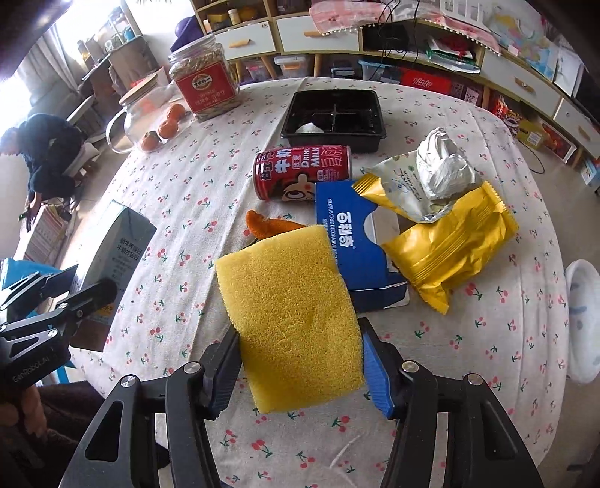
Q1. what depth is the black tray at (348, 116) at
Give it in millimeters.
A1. 236 mm.

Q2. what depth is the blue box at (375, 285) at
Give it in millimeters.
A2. 157 mm.

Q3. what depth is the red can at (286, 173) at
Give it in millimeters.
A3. 183 mm.

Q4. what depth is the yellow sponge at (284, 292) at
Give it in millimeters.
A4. 107 mm.

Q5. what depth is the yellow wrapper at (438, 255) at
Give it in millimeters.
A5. 154 mm.

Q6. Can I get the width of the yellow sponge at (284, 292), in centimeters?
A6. 5.5 cm.

